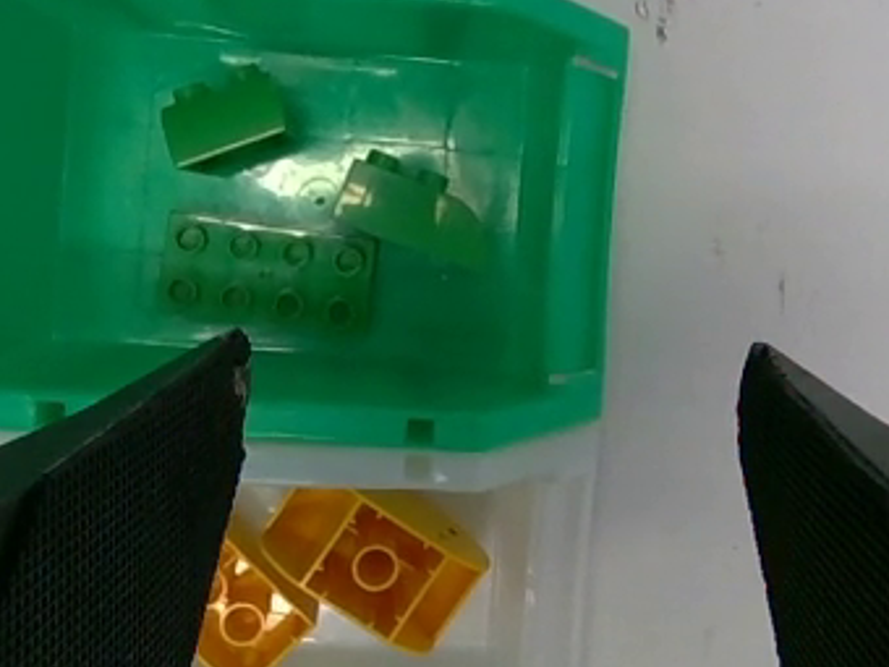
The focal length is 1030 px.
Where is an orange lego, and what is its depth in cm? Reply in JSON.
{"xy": [385, 555], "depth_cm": 29.4}
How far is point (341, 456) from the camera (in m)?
0.255
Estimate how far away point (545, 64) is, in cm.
31.1
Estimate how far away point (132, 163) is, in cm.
31.8
